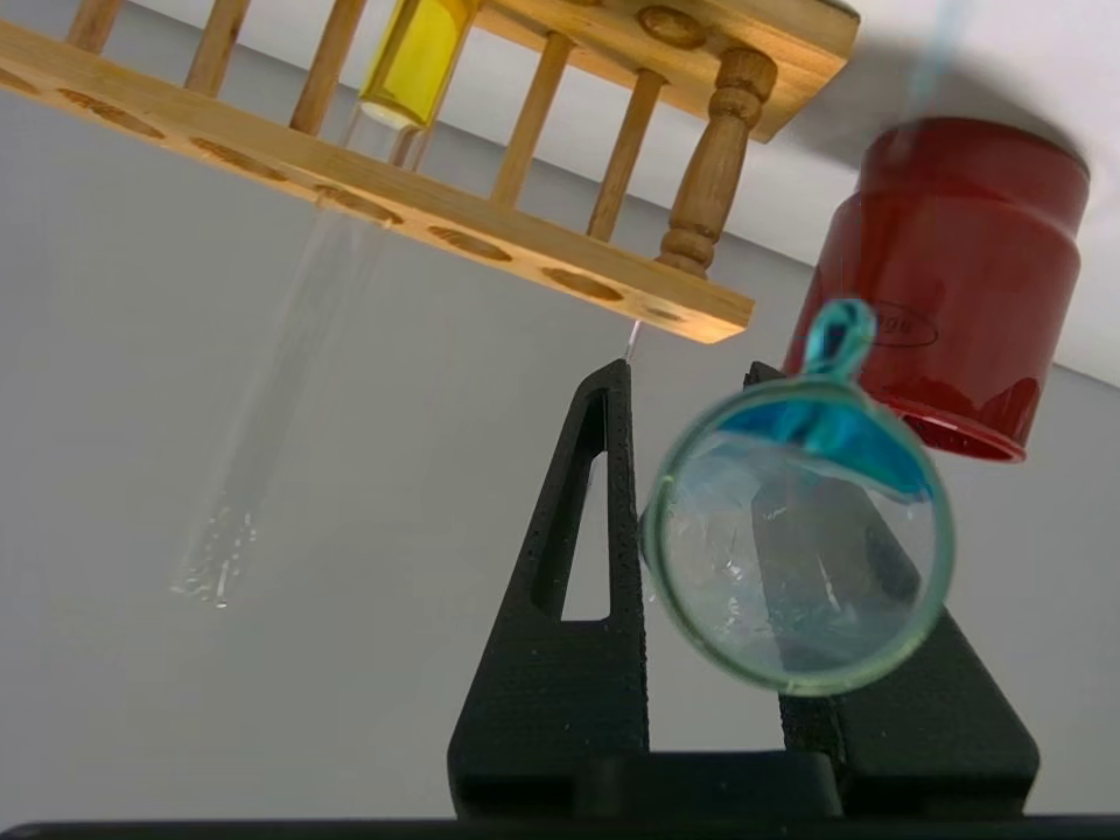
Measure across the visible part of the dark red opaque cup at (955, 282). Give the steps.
Physical span ≈ 7.3 cm
Opposite edges: (824, 245), (1064, 314)
Span in pixels = √((1064 - 824)² + (314 - 245)²) = 250 px
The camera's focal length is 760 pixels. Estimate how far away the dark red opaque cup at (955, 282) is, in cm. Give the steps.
Depth = focal length · physical span / span in pixels = 760 · 7.3 / 250 = 22.2 cm
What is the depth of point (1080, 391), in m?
0.457
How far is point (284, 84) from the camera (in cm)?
37.3
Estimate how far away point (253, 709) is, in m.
0.377
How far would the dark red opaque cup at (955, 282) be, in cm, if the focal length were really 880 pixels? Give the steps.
Depth = focal length · physical span / span in pixels = 880 · 7.3 / 250 = 25.7 cm
